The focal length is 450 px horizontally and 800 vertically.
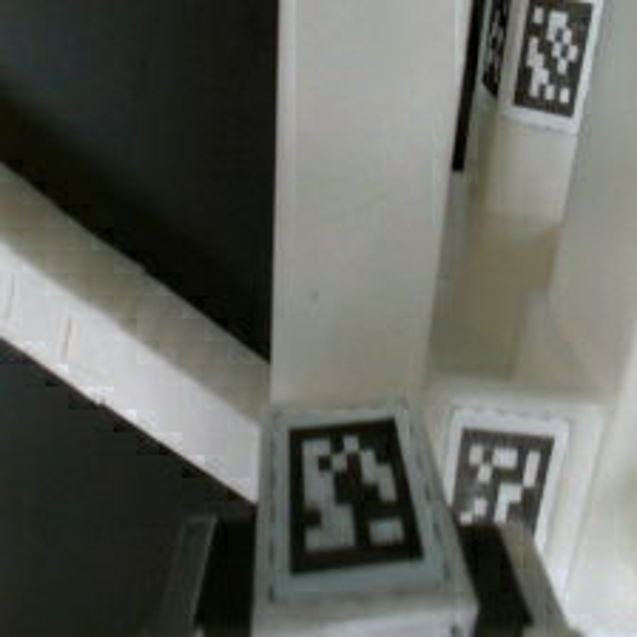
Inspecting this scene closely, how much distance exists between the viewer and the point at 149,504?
8.63 inches

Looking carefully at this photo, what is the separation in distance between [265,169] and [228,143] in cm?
1.5

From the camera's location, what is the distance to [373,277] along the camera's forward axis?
0.280 feet

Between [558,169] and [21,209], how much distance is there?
7.69 inches

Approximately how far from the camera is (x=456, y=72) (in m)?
0.08

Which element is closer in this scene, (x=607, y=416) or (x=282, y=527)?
(x=282, y=527)

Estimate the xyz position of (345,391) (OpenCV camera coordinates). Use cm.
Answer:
(0.5, 0.9, 9.1)

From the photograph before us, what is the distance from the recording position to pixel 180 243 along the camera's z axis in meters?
0.19

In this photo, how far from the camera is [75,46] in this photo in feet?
0.55

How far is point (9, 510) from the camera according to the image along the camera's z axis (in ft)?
0.71

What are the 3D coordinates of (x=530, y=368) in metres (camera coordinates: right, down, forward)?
(0.054, 0.008, 0.118)

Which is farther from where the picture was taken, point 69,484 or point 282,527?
point 69,484

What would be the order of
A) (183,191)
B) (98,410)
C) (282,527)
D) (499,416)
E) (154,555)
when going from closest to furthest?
(282,527) → (499,416) → (183,191) → (98,410) → (154,555)

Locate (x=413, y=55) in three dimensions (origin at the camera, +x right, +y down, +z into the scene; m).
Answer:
(0.015, -0.025, 0.076)

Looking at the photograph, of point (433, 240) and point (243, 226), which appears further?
point (243, 226)

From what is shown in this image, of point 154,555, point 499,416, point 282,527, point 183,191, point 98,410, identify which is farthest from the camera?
point 154,555

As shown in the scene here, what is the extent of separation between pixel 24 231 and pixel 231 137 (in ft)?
0.25

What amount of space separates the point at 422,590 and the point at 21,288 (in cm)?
15.7

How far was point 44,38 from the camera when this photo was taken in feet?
0.55

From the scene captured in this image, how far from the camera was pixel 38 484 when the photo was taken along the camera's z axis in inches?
8.41

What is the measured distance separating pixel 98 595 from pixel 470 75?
22.6 cm

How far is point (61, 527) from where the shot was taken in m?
0.22

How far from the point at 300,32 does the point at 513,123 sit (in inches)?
4.09
